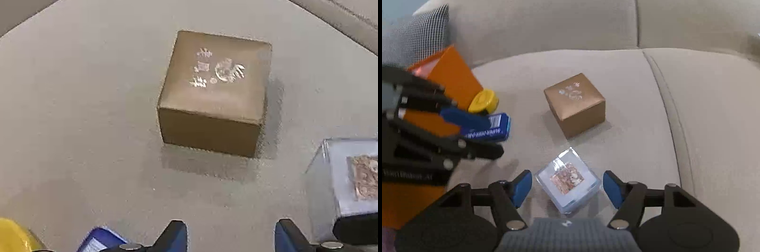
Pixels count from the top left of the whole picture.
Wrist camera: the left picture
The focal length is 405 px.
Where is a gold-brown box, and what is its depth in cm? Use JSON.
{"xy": [215, 92], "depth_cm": 23.4}
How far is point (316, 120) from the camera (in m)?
0.287
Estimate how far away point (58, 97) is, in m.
0.310
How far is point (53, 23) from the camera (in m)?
0.355
